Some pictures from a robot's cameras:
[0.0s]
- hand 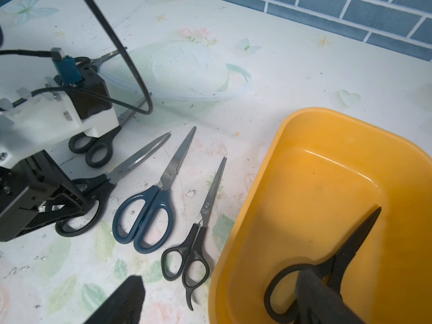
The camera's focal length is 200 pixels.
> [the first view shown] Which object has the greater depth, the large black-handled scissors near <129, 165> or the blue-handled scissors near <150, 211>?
The large black-handled scissors.
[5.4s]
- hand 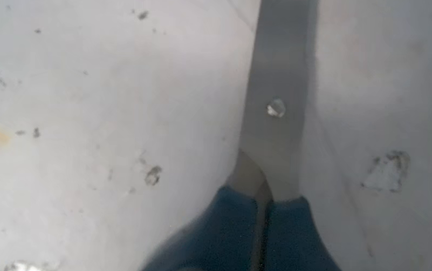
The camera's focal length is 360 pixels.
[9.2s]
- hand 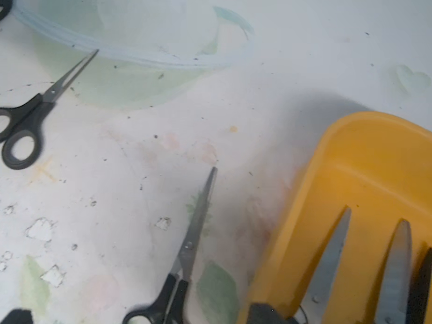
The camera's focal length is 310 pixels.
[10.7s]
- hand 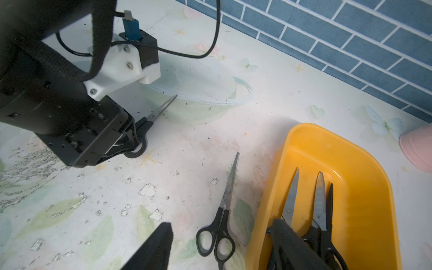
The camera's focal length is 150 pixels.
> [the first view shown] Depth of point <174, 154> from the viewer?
27.4 centimetres.
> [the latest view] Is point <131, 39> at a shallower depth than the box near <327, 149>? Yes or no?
Yes.
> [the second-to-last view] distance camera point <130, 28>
32.2 centimetres.
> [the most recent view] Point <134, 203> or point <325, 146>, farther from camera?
Point <325, 146>.
